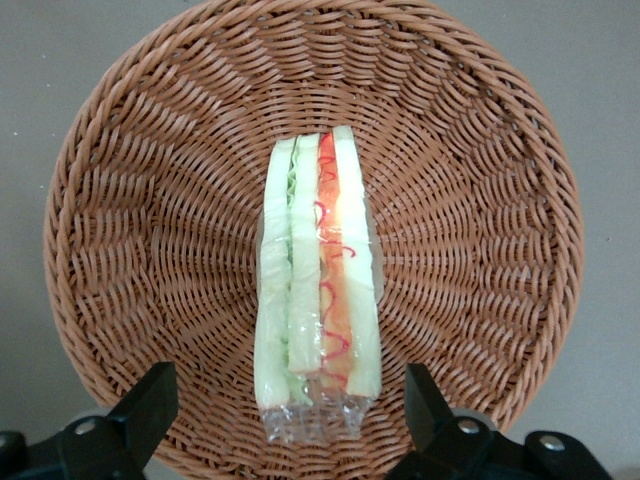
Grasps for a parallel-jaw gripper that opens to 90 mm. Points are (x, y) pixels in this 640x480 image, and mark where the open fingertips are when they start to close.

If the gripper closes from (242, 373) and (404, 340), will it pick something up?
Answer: Yes

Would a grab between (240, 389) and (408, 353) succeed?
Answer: Yes

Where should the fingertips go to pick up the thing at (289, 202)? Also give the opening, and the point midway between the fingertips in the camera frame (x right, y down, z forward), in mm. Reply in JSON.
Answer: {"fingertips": [[236, 326], [408, 319]], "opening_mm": 74, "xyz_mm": [0, 34, 167]}

